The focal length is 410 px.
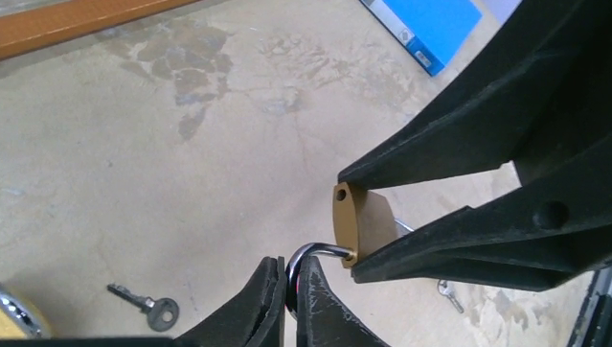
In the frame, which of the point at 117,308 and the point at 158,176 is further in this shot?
the point at 158,176

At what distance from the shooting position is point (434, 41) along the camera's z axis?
0.496m

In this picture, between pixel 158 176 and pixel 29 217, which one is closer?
pixel 29 217

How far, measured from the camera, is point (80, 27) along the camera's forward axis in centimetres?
27.2

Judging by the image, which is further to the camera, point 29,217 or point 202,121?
point 202,121

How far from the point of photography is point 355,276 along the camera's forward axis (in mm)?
162

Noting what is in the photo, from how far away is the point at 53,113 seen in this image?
0.260 m

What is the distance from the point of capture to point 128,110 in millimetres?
285

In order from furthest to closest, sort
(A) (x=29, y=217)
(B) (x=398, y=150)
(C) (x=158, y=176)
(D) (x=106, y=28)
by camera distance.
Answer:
(D) (x=106, y=28)
(C) (x=158, y=176)
(A) (x=29, y=217)
(B) (x=398, y=150)

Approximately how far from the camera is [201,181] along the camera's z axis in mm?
288

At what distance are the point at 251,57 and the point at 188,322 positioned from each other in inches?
8.84

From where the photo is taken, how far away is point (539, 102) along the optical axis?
0.145 metres

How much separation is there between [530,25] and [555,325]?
1.307 feet

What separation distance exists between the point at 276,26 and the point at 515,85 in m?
0.300

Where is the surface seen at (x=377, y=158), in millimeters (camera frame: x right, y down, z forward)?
(29, -6, 166)

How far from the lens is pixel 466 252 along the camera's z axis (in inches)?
5.60

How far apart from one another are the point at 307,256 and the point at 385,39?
0.395m

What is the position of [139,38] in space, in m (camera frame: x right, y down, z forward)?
(-0.124, -0.100, 0.315)

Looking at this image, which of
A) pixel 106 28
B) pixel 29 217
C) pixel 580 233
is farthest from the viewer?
pixel 106 28

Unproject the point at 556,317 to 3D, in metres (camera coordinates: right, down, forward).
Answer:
(0.263, 0.151, 0.414)

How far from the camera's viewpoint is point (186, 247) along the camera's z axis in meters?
0.263

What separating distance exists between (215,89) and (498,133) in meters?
0.230
